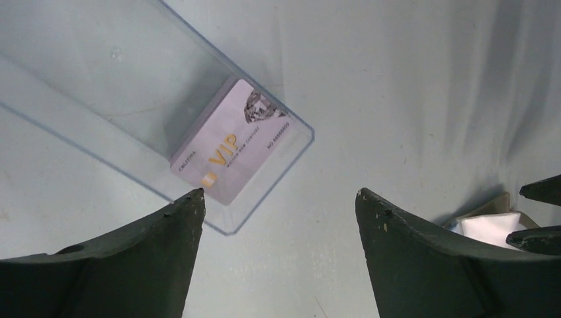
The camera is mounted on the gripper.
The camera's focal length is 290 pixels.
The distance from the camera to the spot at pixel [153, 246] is 3.6 inches.
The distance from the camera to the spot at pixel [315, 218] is 11.3 inches.
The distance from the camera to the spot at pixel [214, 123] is 8.1 inches.
